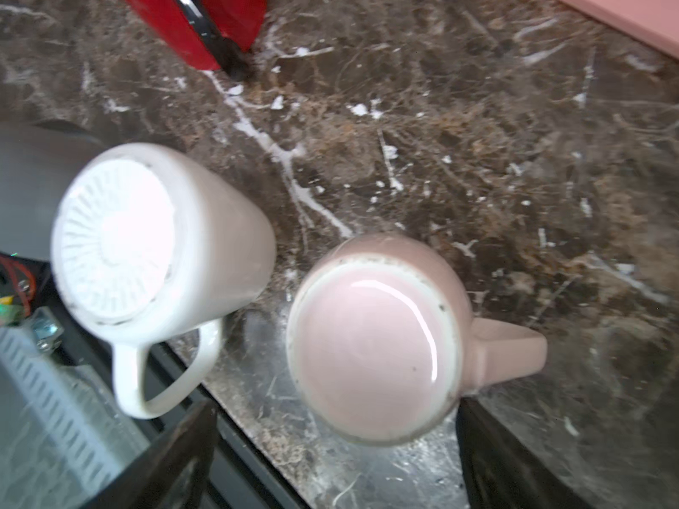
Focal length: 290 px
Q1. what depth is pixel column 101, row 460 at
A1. 22.3 centimetres.

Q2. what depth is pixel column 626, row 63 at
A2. 16.2 centimetres.

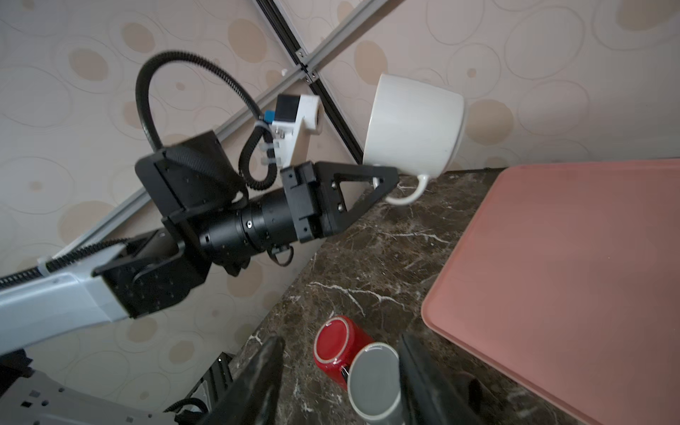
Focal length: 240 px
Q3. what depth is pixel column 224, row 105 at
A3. 64.3 centimetres.

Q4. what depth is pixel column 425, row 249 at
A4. 51.3 centimetres.

